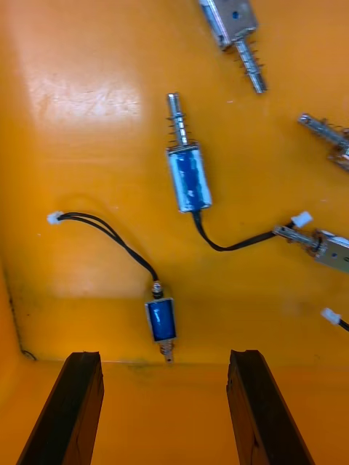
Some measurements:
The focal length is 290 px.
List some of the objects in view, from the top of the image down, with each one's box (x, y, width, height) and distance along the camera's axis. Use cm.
1. blue solenoid: [167, 93, 45, 120]; 12.6 cm
2. blue solenoid: [145, 281, 32, 82]; 15.7 cm

